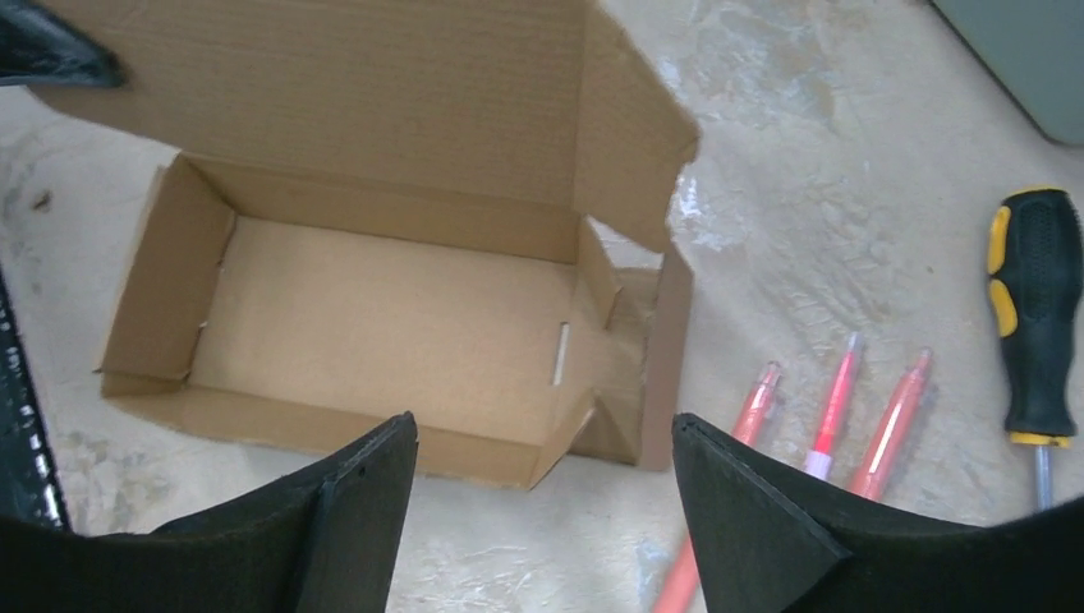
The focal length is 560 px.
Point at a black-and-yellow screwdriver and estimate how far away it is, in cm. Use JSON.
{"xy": [1037, 254], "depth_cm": 21.1}
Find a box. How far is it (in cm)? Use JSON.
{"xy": [373, 277], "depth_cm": 28.9}
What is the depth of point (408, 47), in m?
0.167
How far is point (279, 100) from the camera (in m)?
0.200
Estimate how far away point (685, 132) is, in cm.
14.5
